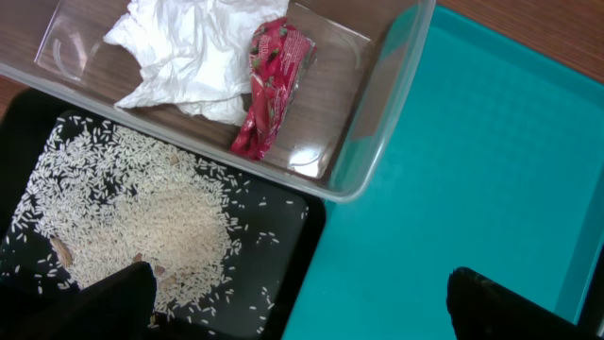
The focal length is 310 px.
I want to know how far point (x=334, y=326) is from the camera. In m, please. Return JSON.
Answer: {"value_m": 0.304}
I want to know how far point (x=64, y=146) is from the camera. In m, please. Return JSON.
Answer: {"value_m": 0.278}
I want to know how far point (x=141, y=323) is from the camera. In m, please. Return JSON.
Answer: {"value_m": 0.087}
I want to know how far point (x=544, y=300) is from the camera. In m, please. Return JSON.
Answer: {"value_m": 0.331}
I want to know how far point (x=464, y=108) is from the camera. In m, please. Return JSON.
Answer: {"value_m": 0.326}
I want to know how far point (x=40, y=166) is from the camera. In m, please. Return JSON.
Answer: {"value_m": 0.276}
